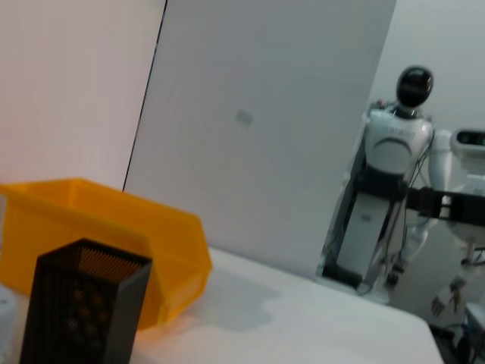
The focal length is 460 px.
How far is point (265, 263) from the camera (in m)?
0.87
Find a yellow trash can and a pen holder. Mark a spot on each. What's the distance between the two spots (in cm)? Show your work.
Yellow trash can: pixel (51, 214), depth ~ 48.8 cm
Pen holder: pixel (89, 284), depth ~ 35.8 cm
Offset in the image plane ~ 9.4 cm
Depth offset = 48.8 - 35.8 = 13.0 cm
Distance = sqrt(offset in the image plane**2 + depth offset**2) = sqrt(9.4**2 + 13.0**2) = 16.0 cm
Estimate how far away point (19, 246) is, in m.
0.51
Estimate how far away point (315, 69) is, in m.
0.82
